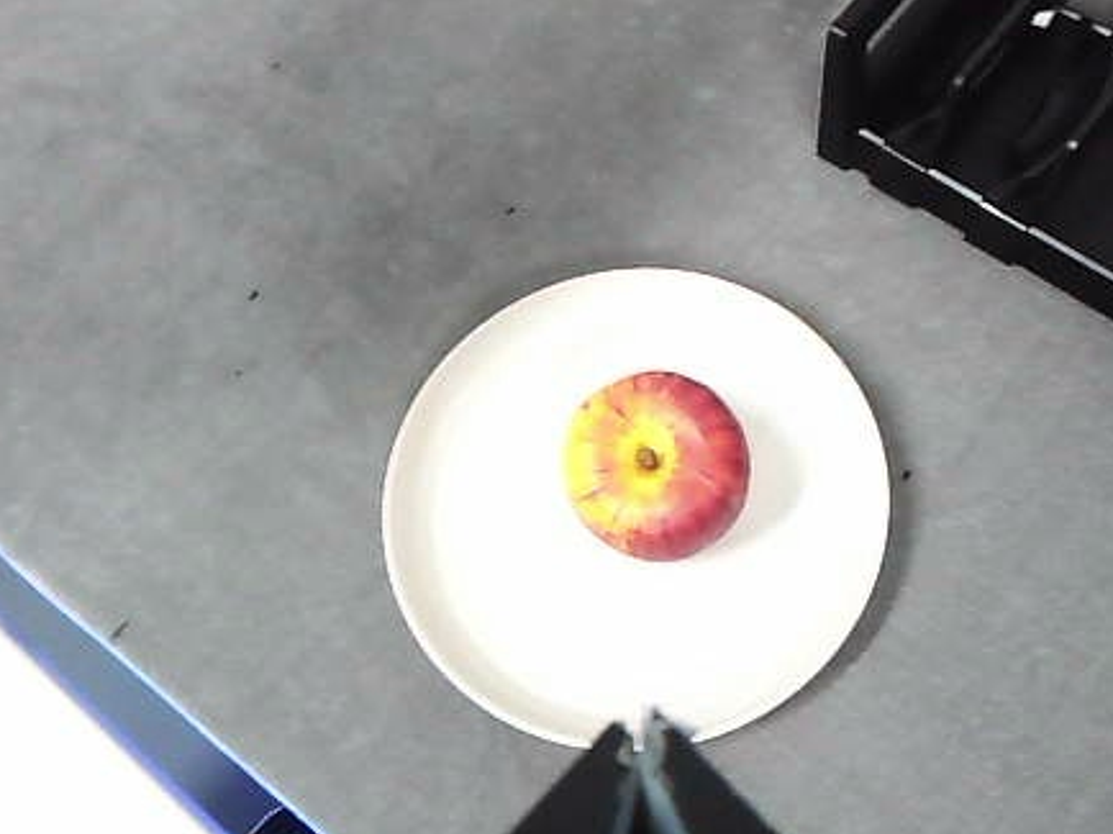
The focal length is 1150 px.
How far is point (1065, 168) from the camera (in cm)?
49.5
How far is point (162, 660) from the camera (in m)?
0.472
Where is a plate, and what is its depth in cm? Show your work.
Location: (562, 632)
Opposite edges: (384, 521), (888, 489)
Size in pixels = sqrt((888 - 384)**2 + (521 - 489)**2) = 505 px
True size ~ 20.0 cm
Depth = focal length * true size / size in pixels = 1150 * 20.0 / 505 = 45.5 cm
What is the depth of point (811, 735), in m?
0.446
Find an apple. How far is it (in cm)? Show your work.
Location: (652, 445)
Opposite edges: (656, 373), (656, 560)
Size in pixels = 560 - 373 = 187 px
True size ~ 7.0 cm
Depth = focal length * true size / size in pixels = 1150 * 7.0 / 187 = 43.0 cm
